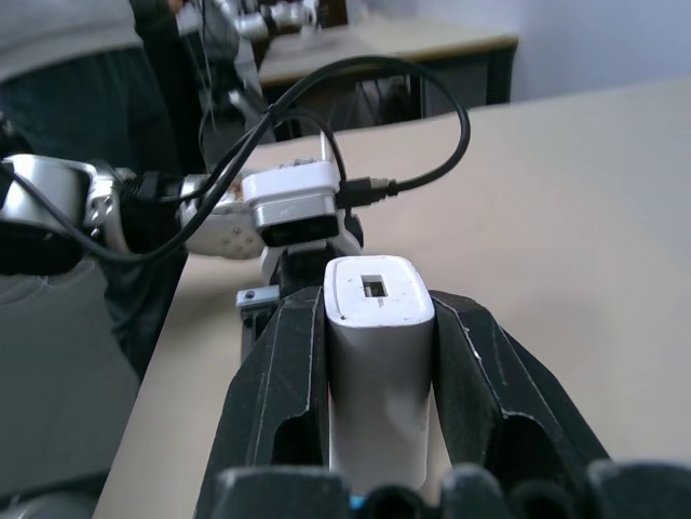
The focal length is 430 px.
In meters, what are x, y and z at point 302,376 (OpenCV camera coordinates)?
(-0.005, 0.017, 0.063)

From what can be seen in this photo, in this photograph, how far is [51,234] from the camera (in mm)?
271

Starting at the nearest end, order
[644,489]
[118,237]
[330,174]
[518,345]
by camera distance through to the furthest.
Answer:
[644,489] < [518,345] < [330,174] < [118,237]

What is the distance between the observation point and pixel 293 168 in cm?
20.9

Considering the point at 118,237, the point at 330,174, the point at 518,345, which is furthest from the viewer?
the point at 118,237

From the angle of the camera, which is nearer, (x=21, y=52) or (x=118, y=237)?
(x=118, y=237)

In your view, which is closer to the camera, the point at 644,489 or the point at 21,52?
the point at 644,489

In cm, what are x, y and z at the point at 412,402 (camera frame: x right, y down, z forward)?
(1.5, 3.0, 8.8)

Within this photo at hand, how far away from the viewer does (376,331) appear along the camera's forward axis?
80mm

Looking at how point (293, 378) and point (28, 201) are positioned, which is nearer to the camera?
point (293, 378)

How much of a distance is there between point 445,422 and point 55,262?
30.0cm

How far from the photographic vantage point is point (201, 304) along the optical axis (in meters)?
0.361

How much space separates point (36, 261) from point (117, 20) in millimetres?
776

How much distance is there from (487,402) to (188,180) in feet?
0.945

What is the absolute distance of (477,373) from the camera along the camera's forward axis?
0.065 meters

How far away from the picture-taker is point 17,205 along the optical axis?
26.3 centimetres

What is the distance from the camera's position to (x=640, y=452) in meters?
0.220

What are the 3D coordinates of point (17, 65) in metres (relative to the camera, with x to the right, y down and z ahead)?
(-0.597, -0.358, 0.783)

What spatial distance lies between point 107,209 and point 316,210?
0.532ft

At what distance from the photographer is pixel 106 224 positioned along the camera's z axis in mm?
284

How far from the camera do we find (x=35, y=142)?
2.718 ft

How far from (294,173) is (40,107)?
0.856 meters
